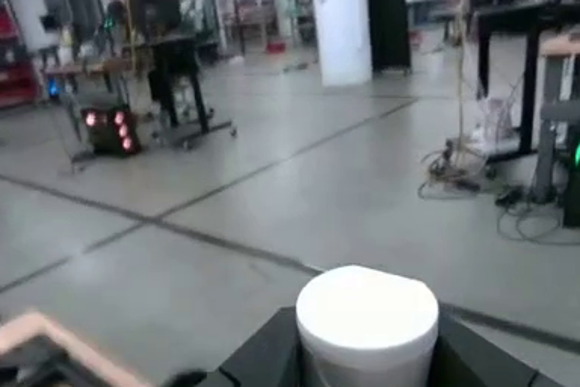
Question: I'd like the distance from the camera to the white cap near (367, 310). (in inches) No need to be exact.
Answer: The depth is 4 inches.

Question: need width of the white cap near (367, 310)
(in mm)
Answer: Roughly 26 millimetres.

